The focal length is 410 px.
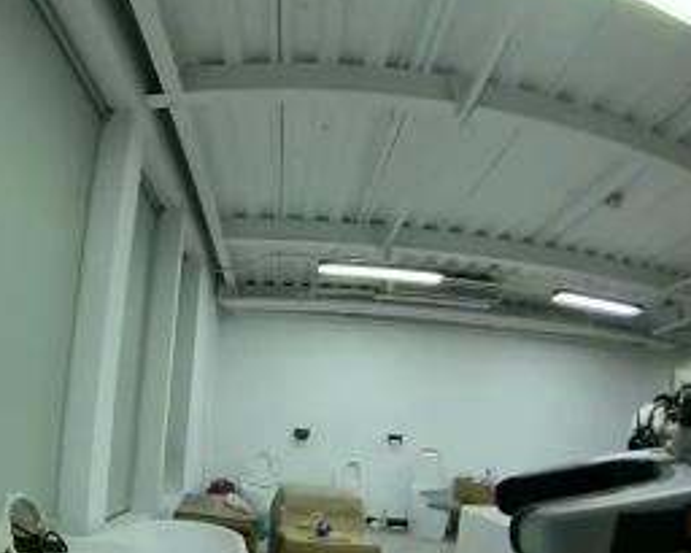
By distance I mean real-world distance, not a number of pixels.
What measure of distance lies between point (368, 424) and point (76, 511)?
13.378ft

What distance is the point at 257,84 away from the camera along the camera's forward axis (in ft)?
7.14

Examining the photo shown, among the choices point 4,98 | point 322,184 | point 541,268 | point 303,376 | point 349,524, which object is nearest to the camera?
point 4,98

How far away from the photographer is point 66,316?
1.46 m

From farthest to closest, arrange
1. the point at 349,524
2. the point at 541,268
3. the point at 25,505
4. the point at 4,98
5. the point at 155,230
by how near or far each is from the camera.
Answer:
the point at 541,268 → the point at 155,230 → the point at 349,524 → the point at 4,98 → the point at 25,505

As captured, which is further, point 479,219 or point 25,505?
point 479,219

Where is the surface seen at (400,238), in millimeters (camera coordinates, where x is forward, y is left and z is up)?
(4051, -510, 351)

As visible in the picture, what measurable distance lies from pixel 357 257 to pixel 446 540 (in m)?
3.26

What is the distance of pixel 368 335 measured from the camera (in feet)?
17.59

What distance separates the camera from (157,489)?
7.174 ft

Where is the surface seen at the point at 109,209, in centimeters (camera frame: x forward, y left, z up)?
(173.7, 105.8, 37.2)

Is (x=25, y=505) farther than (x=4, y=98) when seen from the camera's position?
No

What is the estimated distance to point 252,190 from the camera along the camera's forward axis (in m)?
3.43

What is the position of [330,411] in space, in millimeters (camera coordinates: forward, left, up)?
(4914, 129, -1629)

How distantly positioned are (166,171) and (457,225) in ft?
8.72

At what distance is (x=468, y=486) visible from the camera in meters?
4.53

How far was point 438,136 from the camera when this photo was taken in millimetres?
2902

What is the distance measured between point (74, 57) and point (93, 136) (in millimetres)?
394

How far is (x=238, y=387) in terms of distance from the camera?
4.79m

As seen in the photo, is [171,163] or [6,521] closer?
[6,521]

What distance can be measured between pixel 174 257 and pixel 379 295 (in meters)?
2.86

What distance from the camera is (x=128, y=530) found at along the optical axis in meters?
1.44

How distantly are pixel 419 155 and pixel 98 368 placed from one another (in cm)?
256.1
